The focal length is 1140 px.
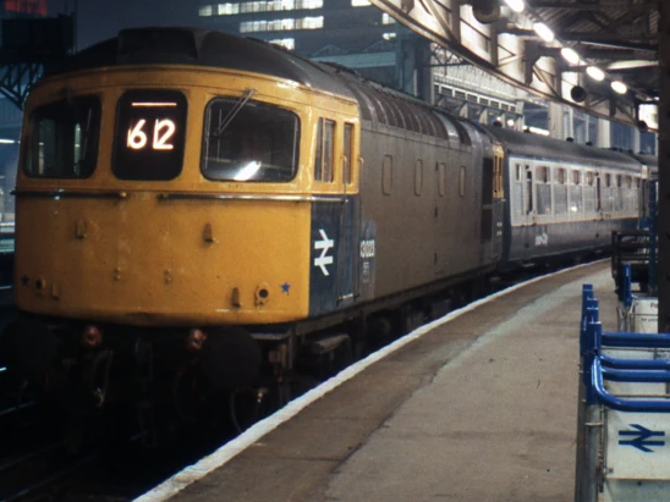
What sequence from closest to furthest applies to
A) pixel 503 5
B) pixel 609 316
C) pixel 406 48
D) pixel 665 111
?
pixel 665 111 < pixel 609 316 < pixel 503 5 < pixel 406 48

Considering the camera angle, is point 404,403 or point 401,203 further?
point 401,203

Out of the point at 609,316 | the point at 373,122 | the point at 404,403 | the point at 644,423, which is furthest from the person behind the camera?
the point at 609,316

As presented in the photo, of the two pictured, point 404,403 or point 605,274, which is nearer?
point 404,403

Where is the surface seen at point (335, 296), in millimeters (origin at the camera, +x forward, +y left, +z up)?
(10626, -5, -421)

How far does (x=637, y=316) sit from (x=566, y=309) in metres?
7.28

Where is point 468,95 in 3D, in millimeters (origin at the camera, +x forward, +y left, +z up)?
(59428, -6973, 8092)

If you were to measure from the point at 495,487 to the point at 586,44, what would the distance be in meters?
17.2

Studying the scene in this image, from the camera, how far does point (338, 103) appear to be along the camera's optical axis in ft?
34.8

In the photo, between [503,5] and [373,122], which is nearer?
[373,122]

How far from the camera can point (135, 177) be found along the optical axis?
9433mm

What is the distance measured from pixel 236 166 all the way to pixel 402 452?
311 cm

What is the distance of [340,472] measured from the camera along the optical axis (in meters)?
7.09

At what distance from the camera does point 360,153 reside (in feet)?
36.6

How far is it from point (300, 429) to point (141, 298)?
188cm

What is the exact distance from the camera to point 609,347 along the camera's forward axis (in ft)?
15.6

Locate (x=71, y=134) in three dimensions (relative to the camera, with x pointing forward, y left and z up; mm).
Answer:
(9868, 2298, 1012)

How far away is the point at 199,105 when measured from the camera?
949 cm

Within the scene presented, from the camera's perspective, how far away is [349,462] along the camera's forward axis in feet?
24.0

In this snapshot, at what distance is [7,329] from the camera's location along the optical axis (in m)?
9.45

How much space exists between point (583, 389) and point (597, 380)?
0.08 meters

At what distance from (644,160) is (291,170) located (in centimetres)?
3007

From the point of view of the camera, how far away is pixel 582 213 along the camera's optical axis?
28.8 m
